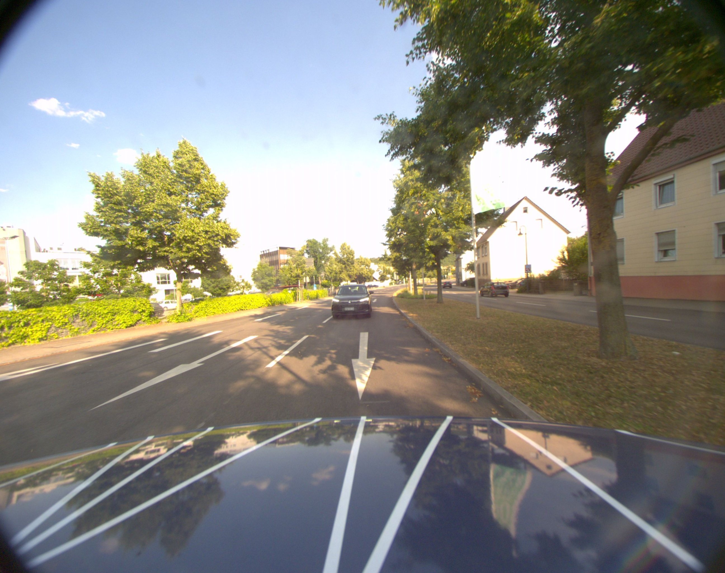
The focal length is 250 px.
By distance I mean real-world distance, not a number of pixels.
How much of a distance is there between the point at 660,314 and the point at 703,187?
723 cm

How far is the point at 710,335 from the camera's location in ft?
21.8

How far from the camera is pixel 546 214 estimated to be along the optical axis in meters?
34.1

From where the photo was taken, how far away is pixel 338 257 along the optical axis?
47397mm

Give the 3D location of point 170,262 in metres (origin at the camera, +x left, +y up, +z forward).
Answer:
(8.65, 1.20, 11.37)

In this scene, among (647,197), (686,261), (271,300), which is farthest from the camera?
(271,300)

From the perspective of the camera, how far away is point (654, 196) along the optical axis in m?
14.0

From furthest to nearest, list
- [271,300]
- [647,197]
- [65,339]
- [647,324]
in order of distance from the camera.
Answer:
[271,300] → [647,197] → [65,339] → [647,324]

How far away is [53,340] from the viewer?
8.70 m

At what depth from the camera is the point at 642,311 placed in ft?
37.3

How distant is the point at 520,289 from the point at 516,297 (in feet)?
14.3

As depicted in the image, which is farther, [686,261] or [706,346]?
[686,261]

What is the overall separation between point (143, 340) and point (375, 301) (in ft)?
58.9

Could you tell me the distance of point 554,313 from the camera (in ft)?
39.1

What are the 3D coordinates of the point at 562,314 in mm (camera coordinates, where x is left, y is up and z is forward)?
(-9105, -1128, 11692)

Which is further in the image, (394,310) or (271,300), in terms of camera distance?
(271,300)

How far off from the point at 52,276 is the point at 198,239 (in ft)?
75.3

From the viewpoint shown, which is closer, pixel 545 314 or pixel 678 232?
pixel 545 314

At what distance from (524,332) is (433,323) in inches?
119

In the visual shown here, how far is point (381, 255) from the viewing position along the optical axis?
2531cm

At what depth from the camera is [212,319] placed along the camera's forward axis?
563 inches

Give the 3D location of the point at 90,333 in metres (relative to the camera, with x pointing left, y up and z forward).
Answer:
(10.45, -1.67, 9.74)

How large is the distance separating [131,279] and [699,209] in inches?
1360
